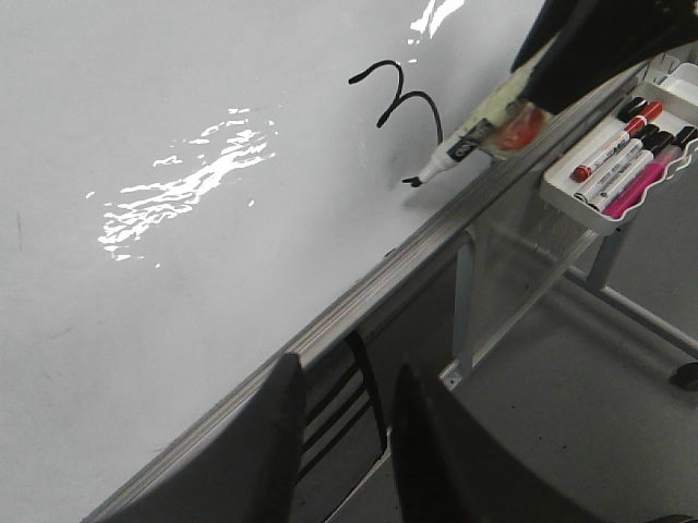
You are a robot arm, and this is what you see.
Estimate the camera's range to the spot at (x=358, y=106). 0.311 meters
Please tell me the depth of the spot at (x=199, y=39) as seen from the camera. 0.266 meters
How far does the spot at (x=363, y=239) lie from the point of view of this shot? 0.317 meters
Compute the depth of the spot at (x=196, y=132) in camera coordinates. 0.269 meters
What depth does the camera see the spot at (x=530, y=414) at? 1.090 meters
